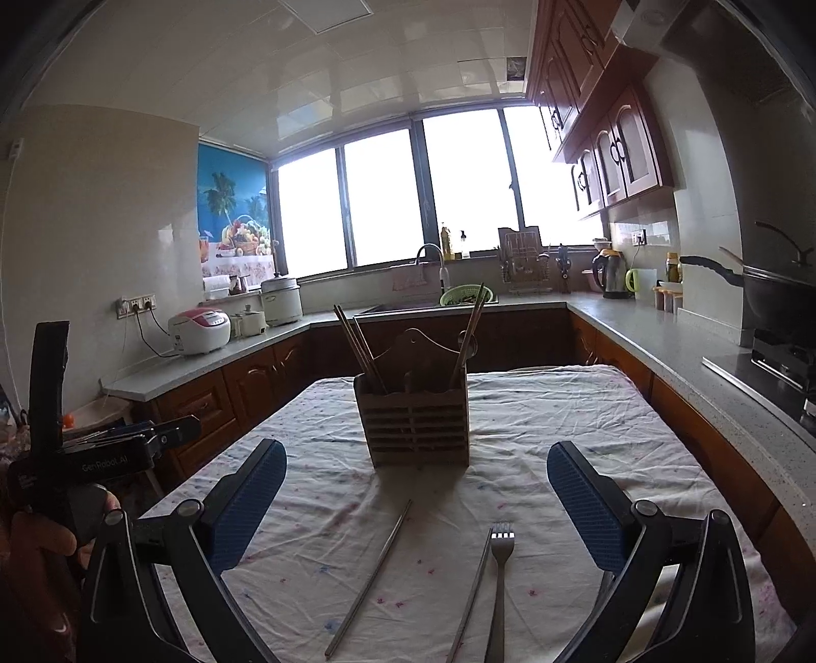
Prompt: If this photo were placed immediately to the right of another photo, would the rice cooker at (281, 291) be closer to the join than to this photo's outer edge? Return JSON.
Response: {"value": "yes"}

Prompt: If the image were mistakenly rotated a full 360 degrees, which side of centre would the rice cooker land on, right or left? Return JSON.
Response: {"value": "left"}

